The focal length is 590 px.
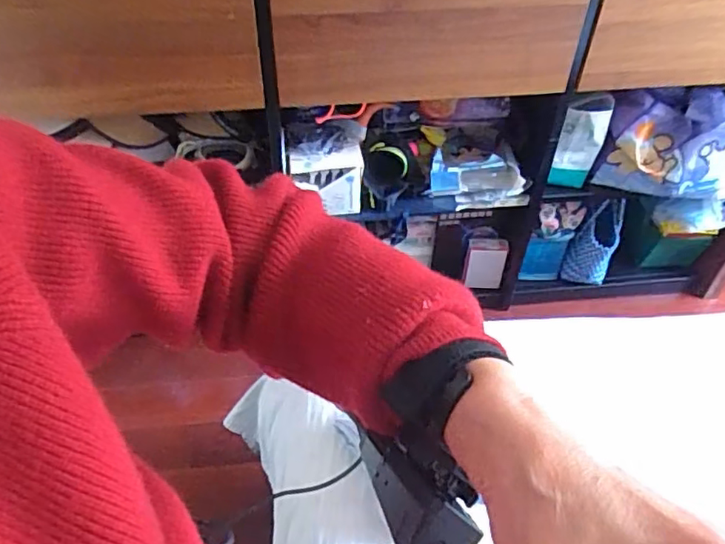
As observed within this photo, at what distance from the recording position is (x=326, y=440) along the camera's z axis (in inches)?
35.40

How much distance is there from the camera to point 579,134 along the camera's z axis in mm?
1463

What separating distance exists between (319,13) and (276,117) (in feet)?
0.816

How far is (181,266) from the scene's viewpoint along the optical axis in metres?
0.275

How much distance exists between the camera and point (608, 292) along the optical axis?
1903 millimetres

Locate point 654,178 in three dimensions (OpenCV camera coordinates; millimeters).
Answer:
(743, -238, 1496)

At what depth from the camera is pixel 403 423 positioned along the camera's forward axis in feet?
0.863

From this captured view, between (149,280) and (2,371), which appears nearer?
(2,371)

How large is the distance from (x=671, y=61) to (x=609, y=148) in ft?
0.973

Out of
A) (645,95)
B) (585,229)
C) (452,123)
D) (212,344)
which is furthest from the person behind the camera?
(585,229)

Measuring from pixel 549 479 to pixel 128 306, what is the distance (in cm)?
19.5

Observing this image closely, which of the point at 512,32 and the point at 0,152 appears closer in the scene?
the point at 0,152

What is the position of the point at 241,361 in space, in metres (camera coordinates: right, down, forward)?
(-0.339, 0.251, 1.647)

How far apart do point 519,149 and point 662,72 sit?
0.363 meters

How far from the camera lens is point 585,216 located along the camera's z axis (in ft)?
5.462

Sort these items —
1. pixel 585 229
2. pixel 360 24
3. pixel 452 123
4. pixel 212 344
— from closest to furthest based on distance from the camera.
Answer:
pixel 212 344, pixel 360 24, pixel 452 123, pixel 585 229

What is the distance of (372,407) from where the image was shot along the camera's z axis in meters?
0.276

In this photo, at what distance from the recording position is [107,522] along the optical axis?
0.189 metres

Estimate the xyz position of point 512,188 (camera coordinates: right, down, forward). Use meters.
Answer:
(0.380, -0.212, 1.479)

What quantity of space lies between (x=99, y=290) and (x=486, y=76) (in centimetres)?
110.0

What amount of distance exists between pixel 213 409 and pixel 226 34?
1.017 metres

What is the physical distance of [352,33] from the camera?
1.127m

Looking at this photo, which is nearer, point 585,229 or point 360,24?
point 360,24
